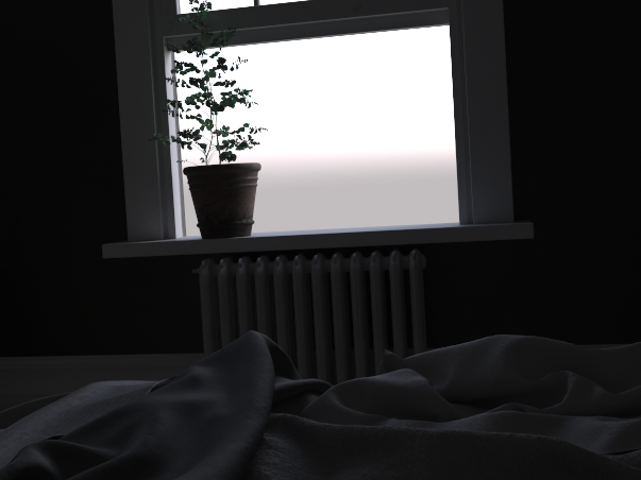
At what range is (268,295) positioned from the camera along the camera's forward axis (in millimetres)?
4357

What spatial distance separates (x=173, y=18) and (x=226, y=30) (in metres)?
0.27

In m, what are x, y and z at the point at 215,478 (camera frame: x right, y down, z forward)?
(-0.14, 0.32, 1.24)

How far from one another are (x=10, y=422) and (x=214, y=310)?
2.44 meters

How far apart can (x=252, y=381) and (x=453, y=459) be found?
1.53 ft

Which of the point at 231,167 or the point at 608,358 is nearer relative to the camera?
the point at 608,358

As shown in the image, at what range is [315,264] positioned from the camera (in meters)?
4.21

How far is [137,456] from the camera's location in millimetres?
1367

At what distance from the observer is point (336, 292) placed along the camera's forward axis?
419 centimetres

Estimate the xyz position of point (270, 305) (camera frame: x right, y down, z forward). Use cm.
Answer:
(-23, 30, 437)

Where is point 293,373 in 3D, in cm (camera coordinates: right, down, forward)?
(-6, 30, 210)

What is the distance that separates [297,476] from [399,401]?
0.31 meters

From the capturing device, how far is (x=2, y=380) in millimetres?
4878

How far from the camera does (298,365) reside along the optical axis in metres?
4.25

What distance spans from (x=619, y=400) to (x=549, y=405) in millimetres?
140

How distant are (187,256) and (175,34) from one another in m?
1.09

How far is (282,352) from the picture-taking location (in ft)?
6.88

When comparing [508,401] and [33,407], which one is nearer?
[508,401]

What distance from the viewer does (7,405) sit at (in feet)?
15.9

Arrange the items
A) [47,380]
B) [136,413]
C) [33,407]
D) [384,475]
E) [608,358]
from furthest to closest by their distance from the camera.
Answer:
1. [47,380]
2. [33,407]
3. [608,358]
4. [136,413]
5. [384,475]

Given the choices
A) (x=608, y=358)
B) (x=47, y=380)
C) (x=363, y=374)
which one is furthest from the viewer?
(x=47, y=380)

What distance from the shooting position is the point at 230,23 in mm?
4479

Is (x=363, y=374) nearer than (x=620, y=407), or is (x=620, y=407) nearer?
(x=620, y=407)
